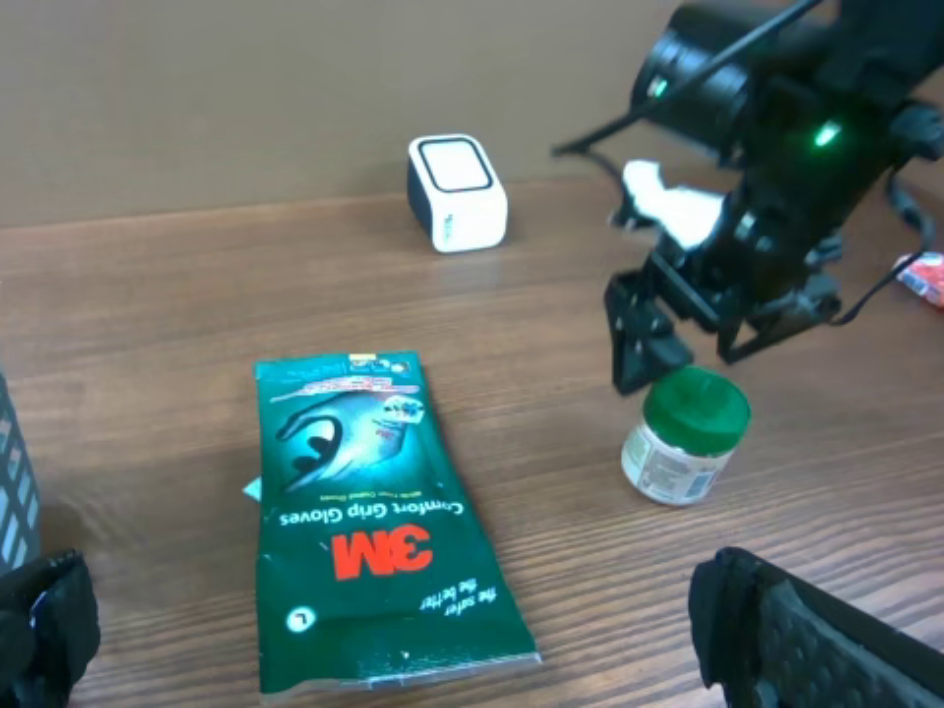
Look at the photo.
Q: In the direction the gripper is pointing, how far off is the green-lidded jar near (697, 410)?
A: 292 millimetres
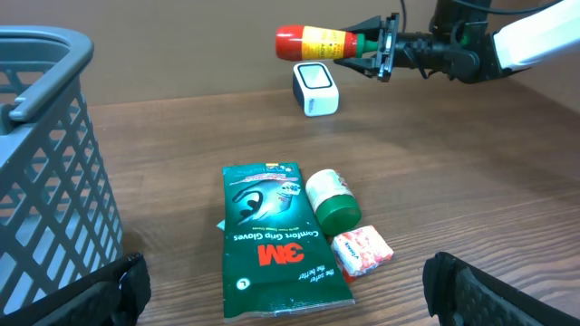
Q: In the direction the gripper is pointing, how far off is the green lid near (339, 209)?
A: 275 millimetres
